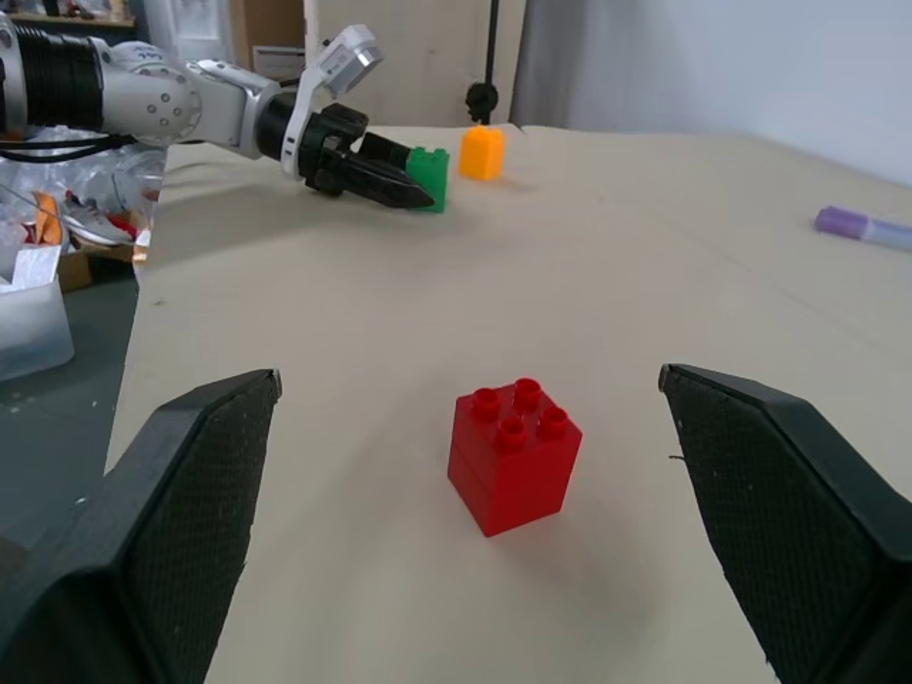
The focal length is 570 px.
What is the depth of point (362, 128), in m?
0.430
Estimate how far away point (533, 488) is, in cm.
18.6
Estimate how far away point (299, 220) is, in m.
0.411
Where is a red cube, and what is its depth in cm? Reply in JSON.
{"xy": [513, 456], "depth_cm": 17.3}
